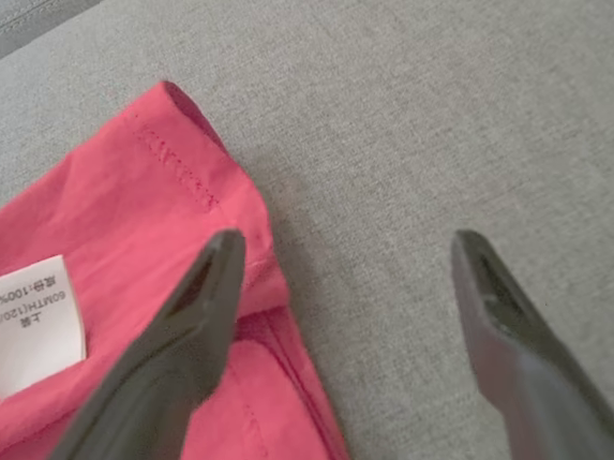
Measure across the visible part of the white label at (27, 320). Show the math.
True span ≈ 3.1 cm
Endpoints: (11, 272), (47, 376)
Apparent span = √((47 - 11)² + (376 - 272)²) = 110 px
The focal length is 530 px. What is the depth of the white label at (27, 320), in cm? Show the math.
Depth = focal length · true span / apparent span = 530 · 3.1 / 110 = 14.9 cm
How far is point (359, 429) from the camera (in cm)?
13.2
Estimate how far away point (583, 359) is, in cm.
12.6
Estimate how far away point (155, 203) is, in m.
0.16
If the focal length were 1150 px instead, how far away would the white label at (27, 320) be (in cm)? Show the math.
Depth = focal length · true span / apparent span = 1150 · 3.1 / 110 = 32.4 cm
